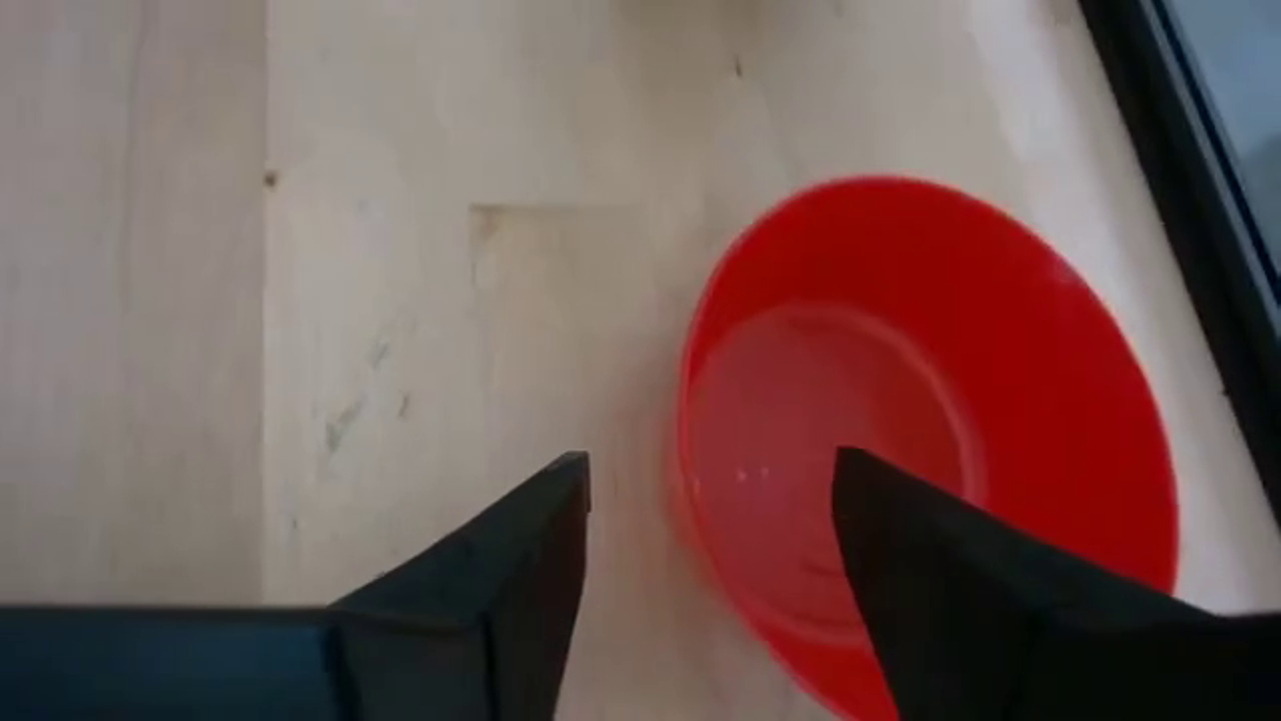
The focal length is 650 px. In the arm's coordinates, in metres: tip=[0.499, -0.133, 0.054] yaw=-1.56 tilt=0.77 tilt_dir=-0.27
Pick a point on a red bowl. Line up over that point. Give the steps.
Red bowl: at (921, 429)
Going straight down, the gripper lands at: (631, 516)
Offset right in the picture ≈ 0.083 m
Offset up in the picture ≈ 0.027 m
Picture right, in the arm's axes = (cos(yaw), sin(yaw)) = (cos(-1.56), sin(-1.56)) = (0.011, -1.000)
Picture up, in the arm's axes = (-sin(yaw), cos(yaw)) = (1.000, 0.011)
Move = offset right × picture right + offset up × picture up = 0.083 × (0.011, -1.000) + 0.027 × (1.000, 0.011) = (0.028, -0.083) m
Goal = tip + move = (0.499, -0.133) + (0.028, -0.083) = (0.527, -0.216) m
Length of the move = √(0.028² + (-0.083)²) = 0.088 m
Lined up already (within 0.02 m)? 0.088 ≥ 0.02, so no
